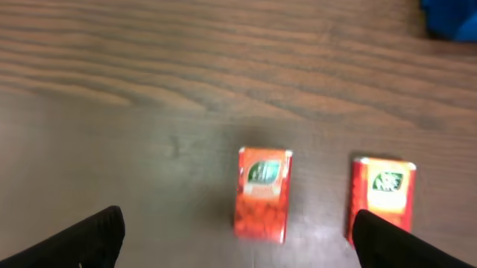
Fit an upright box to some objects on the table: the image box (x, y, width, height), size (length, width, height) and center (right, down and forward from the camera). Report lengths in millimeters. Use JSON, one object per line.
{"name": "orange tic tac box", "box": [234, 147, 58, 96], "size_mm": [63, 36, 17], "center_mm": [17, 43, 175]}

